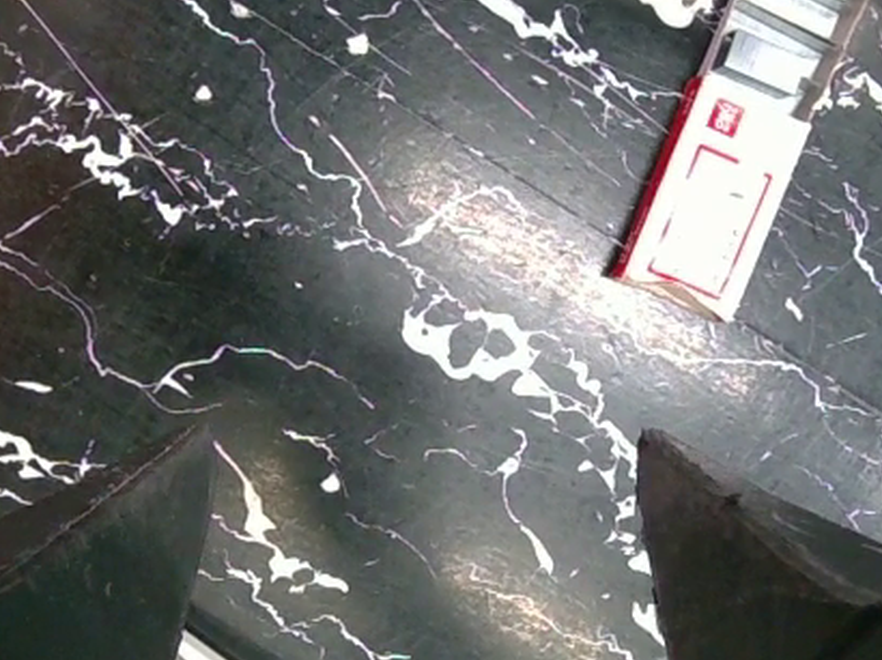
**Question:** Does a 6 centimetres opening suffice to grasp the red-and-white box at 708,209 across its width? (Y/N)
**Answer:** Y

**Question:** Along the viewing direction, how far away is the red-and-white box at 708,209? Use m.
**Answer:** The distance from the camera to the red-and-white box at 708,209 is 0.26 metres.

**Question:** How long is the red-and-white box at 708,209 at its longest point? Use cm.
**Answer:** The longest measurement of the red-and-white box at 708,209 is around 7 centimetres.

